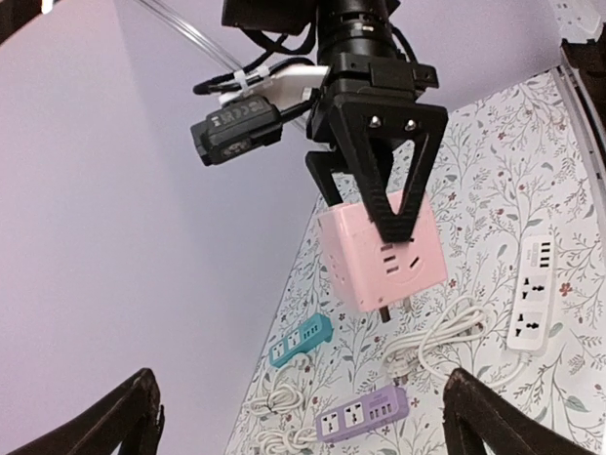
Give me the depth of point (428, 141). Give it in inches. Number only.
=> 6.8
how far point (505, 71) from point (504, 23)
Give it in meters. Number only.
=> 0.124
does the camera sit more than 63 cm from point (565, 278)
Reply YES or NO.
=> NO
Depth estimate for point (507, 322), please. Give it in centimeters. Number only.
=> 38.0
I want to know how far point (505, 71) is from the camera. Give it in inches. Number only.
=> 24.6
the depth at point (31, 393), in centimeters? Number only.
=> 43.1
